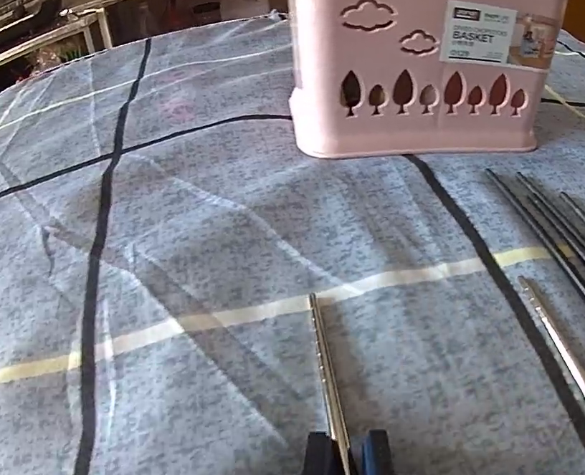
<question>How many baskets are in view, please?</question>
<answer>There is one basket in view.</answer>
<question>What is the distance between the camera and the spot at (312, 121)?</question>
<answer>Approx. 23.6 cm.</answer>
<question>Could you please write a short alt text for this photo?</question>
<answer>A gripper at the bottom edge is at a thin metal stick on a cloth-covered surface, with a basket and more sticks nearby.</answer>
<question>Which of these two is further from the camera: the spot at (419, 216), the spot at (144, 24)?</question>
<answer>The spot at (144, 24).</answer>
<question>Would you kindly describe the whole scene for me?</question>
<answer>A grayish-blue cloth with black and pale yellow lines covers the surface. A pink plastic basket with cloud and tree designs stands at the back, and several thin metal sticks lie on the right. Another thin stick is at the dark gripper tips at the bottom of the view.</answer>
